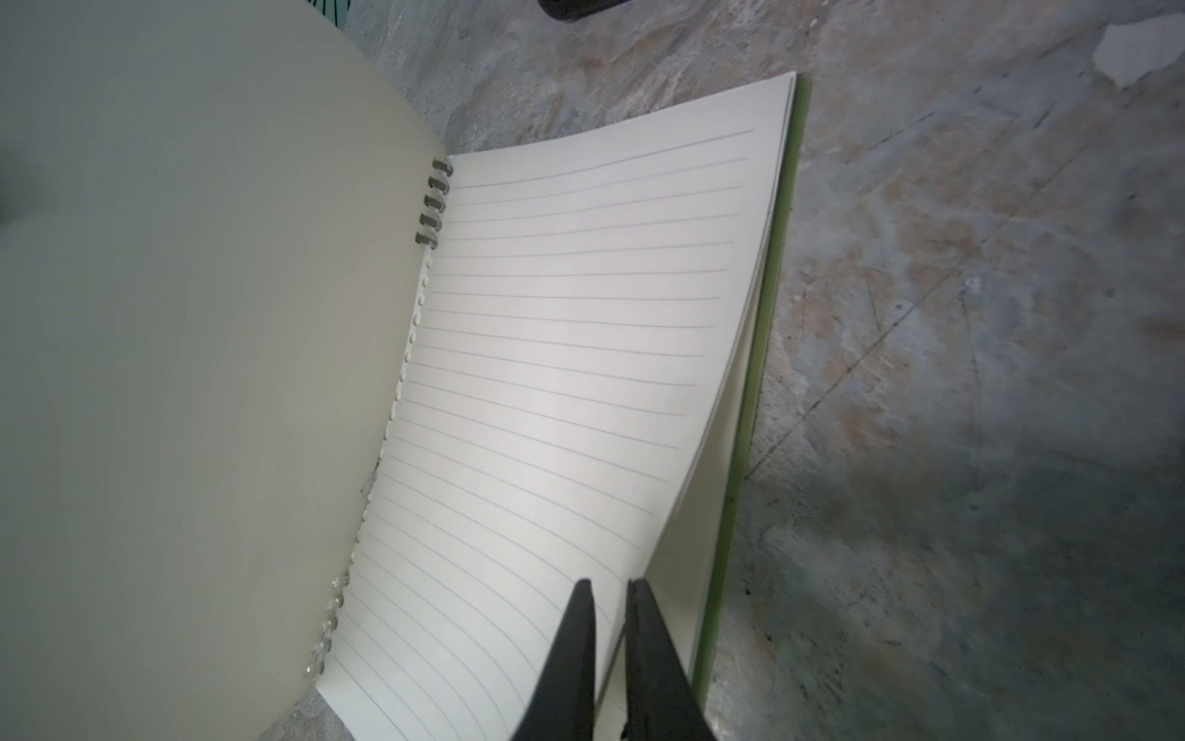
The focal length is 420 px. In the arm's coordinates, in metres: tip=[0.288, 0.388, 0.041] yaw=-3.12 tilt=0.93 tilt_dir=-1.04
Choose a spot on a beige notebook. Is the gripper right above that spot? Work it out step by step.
Beige notebook: pixel (257, 276)
Where the gripper would land: (670, 583)
Error right in the picture ≈ -0.120 m
Error up in the picture ≈ 0.093 m
Picture right, in the arm's axes = (cos(yaw), sin(yaw)) = (cos(-3.12), sin(-3.12)) = (-1.000, -0.022)
Picture up, in the arm's axes = (-sin(yaw), cos(yaw)) = (0.022, -1.000)
Move = error right × picture right + error up × picture up = -0.120 × (-1.000, -0.022) + 0.093 × (0.022, -1.000) = (0.122, -0.090) m
New position = tip + move = (0.288, 0.388) + (0.122, -0.090) = (0.410, 0.298) m
Distance to move = √(0.122² + (-0.090)²) = 0.152 m
Lined up (within 0.02 m)? 0.152 ≥ 0.02, so no
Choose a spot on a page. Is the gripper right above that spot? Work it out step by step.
Page: pixel (598, 255)
Where the gripper would land: (670, 583)
Error right in the picture ≈ -0.022 m
Error up in the picture ≈ 0.106 m
Picture right, in the arm's axes = (cos(yaw), sin(yaw)) = (cos(-3.12), sin(-3.12)) = (-1.000, -0.022)
Picture up, in the arm's axes = (-sin(yaw), cos(yaw)) = (0.022, -1.000)
Move = error right × picture right + error up × picture up = -0.022 × (-1.000, -0.022) + 0.106 × (0.022, -1.000) = (0.024, -0.106) m
New position = tip + move = (0.288, 0.388) + (0.024, -0.106) = (0.312, 0.282) m
Distance to move = √(0.024² + (-0.106)²) = 0.109 m
Lined up (within 0.02 m)? 0.109 ≥ 0.02, so no
